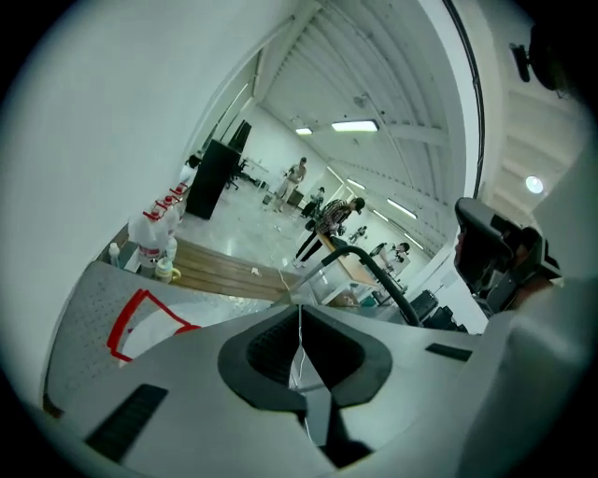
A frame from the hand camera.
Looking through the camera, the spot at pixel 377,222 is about 5.37 m away.
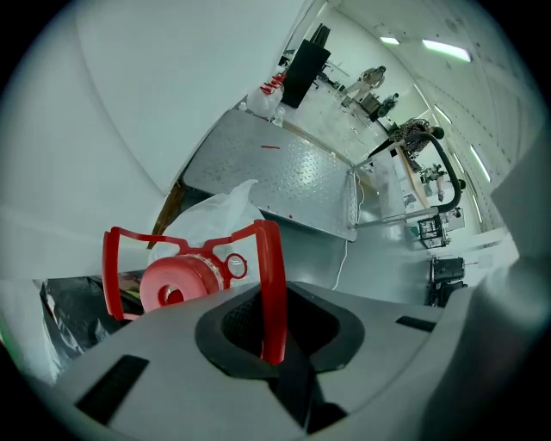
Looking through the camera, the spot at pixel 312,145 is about 0.85 m away.
